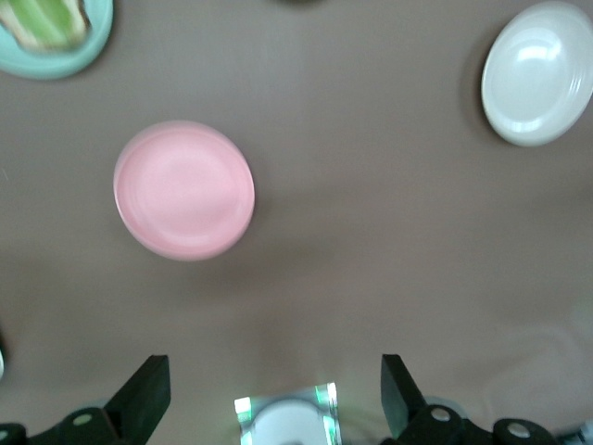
Q: Does the TCP fall short of the pink plate at [183, 192] after 10 in along its heading?
A: yep
Q: In the left-right direction, how far is the pink plate at [183, 192] from the fingers?
A: 6.5 in left, approximately.
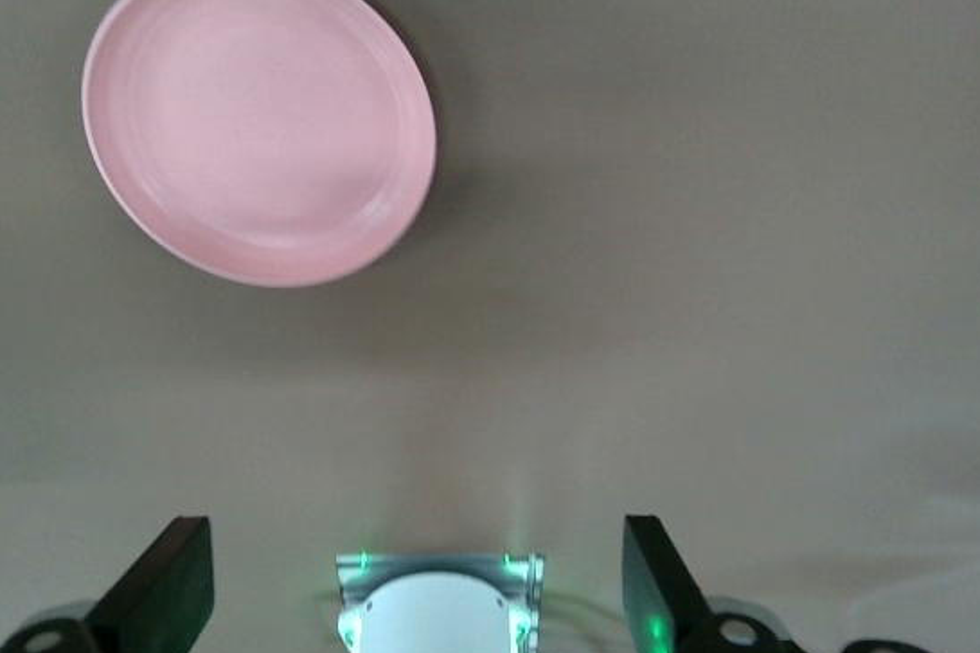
Q: Does the TCP fall short of the pink plate at [261, 123] after 5.2 in along its heading?
A: yep
Q: In the left-right direction, how far is the pink plate at [261, 123] from the fingers?
A: 4.4 in left, approximately.
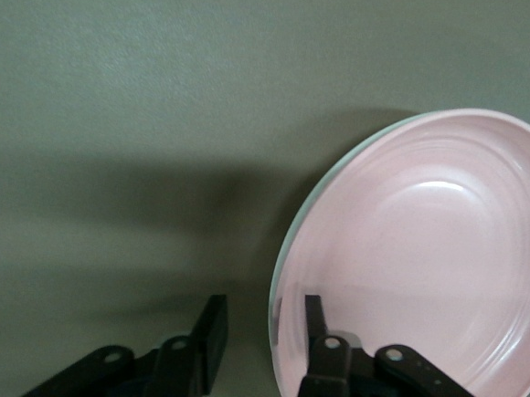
Q: Does the TCP fall short of the pink plate at [433, 242] after 1.8 in along its heading?
A: nope
Q: In the left-right direction, how far is the pink plate at [433, 242] from the fingers?
A: 3.6 in right, approximately.
